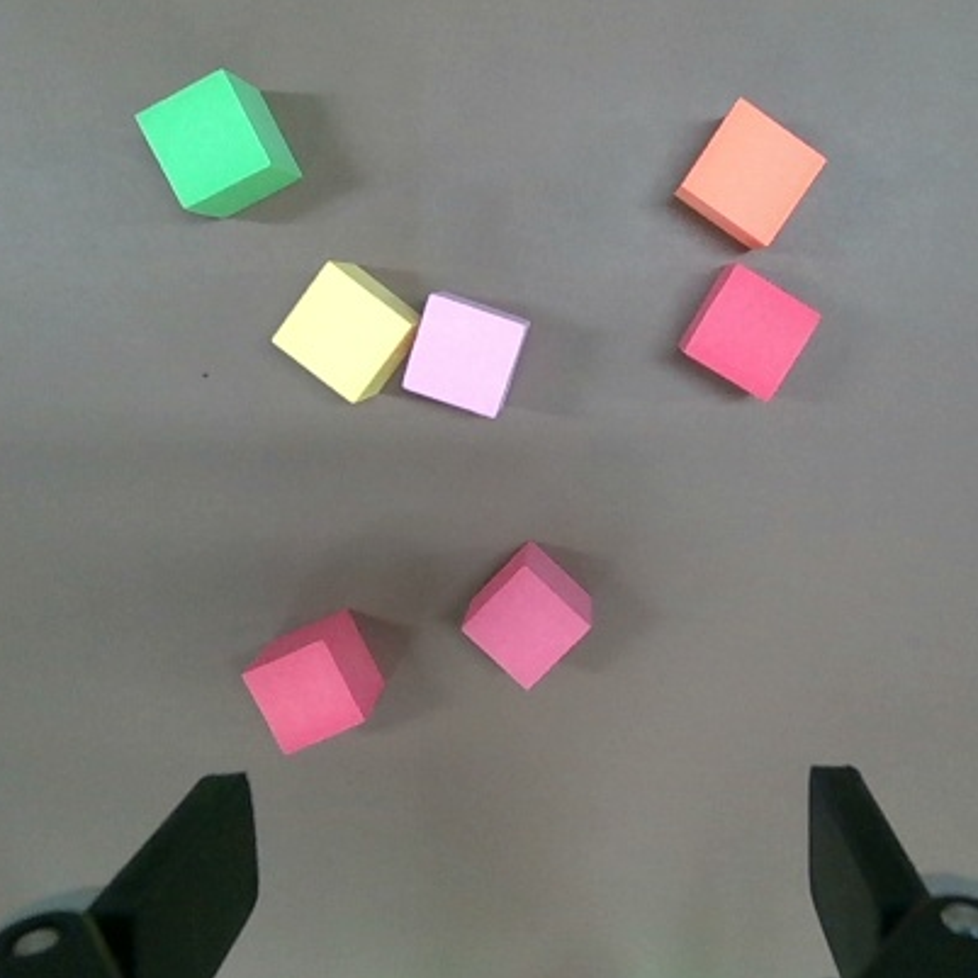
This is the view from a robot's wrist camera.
Which side of the photo is the pink cube at pixel (748, 332) not on, right or left?
left
In a left-right mirrored copy of the photo, which side of the pink cube at pixel (748, 332) is the pink block at pixel (531, 611) on, right or left?
right
If this image were projected onto a thin translucent screen, which side of the pink block at pixel (531, 611) would the yellow block at pixel (349, 329) seem to be on, left or right, to someone standing beside the projector?
left
Printing this photo line by line beginning at the top, would the pink block at pixel (531, 611) start printing earlier than the yellow block at pixel (349, 329)?
no
